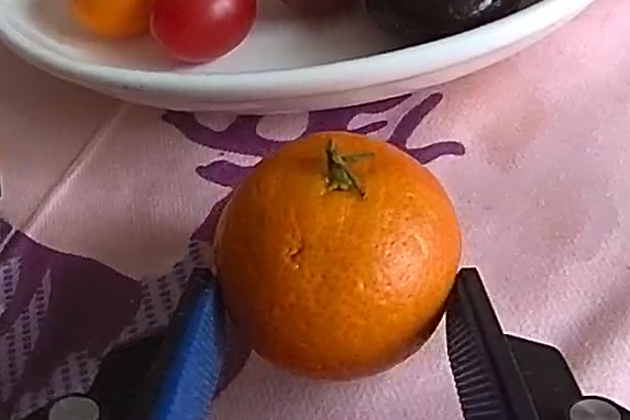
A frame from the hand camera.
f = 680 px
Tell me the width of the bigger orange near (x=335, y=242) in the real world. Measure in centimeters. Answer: 4.0cm.
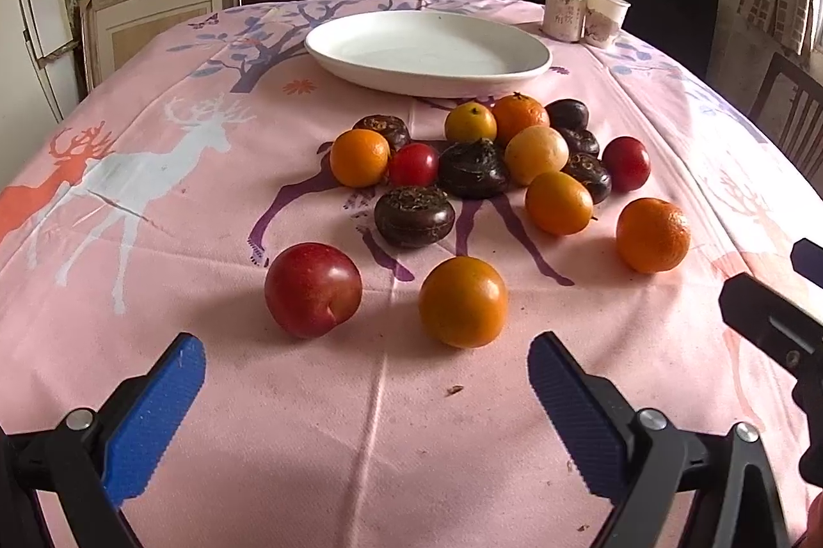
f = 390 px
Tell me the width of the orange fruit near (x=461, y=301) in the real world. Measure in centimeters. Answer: 3.6cm.
